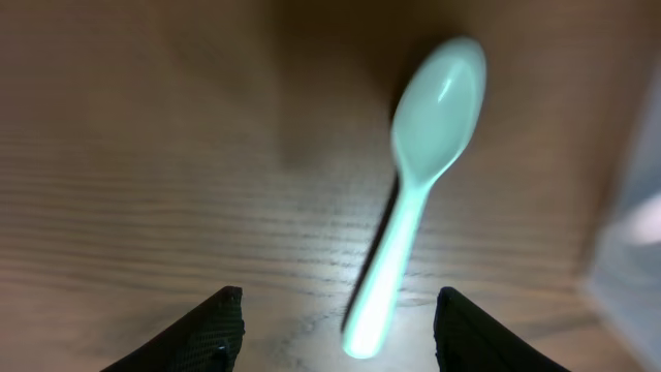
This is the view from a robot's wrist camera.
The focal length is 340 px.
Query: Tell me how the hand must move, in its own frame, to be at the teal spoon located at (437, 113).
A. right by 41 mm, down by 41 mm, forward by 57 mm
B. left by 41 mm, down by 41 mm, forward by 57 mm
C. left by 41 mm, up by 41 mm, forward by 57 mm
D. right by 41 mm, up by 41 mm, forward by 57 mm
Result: D.
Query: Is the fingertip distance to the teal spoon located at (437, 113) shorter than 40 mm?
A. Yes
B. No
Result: B.
